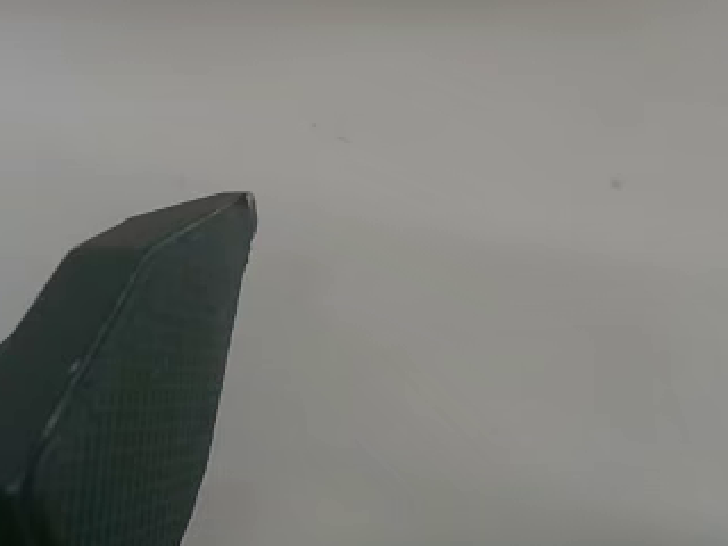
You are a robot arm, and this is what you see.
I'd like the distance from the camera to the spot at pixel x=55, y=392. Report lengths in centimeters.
~6.6 centimeters
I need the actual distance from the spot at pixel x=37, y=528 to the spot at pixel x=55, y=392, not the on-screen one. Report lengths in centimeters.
~0.9 centimeters
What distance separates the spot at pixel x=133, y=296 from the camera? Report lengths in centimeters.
~7.3 centimeters
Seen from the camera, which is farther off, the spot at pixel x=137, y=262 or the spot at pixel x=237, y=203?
the spot at pixel x=237, y=203
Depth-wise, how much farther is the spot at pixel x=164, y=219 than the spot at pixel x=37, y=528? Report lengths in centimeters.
~2.6 centimeters
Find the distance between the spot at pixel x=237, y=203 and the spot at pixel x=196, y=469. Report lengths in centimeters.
~2.8 centimeters
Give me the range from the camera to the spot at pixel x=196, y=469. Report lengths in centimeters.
~8.7 centimeters
